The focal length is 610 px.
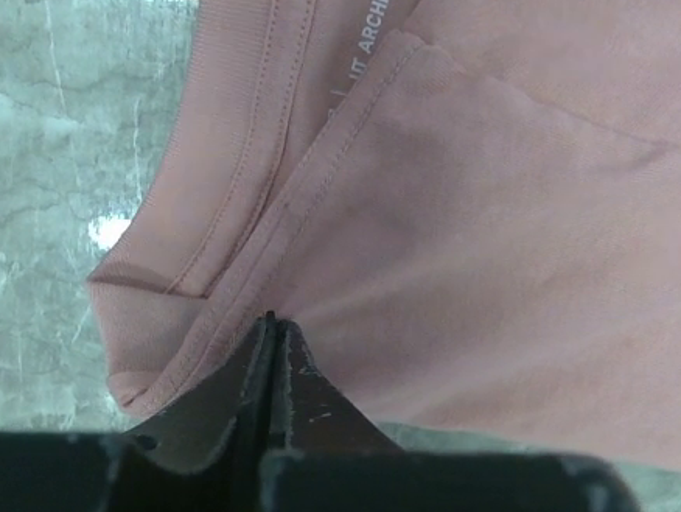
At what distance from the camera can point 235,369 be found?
10.6 centimetres

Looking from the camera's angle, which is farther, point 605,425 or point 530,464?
point 605,425

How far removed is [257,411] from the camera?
8.9 cm

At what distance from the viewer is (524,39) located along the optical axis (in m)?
0.14

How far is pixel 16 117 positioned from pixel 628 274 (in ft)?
0.54

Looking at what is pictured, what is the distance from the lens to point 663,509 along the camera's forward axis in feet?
0.69

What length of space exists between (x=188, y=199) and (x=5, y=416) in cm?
9.0

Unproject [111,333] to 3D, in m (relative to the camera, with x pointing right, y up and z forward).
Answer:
(-0.063, -0.021, 0.163)

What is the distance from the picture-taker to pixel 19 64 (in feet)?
0.47

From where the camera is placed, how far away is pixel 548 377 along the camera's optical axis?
0.581 ft

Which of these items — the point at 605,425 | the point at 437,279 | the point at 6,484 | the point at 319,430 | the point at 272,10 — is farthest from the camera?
the point at 605,425

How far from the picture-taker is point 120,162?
6.04 inches

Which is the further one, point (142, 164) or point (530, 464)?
point (142, 164)

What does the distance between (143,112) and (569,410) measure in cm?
14.5

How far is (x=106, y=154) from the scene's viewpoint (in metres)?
0.15

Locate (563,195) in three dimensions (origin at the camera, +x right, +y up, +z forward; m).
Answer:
(0.056, 0.015, 0.157)

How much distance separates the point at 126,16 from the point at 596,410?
16.7cm

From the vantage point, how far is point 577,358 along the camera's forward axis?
176 mm

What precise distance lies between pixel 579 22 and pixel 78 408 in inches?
6.69

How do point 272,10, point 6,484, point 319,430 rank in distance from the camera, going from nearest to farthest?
point 6,484
point 319,430
point 272,10

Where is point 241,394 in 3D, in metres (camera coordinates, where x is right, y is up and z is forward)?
(-0.015, -0.022, 0.094)

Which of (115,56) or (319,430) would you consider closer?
(319,430)
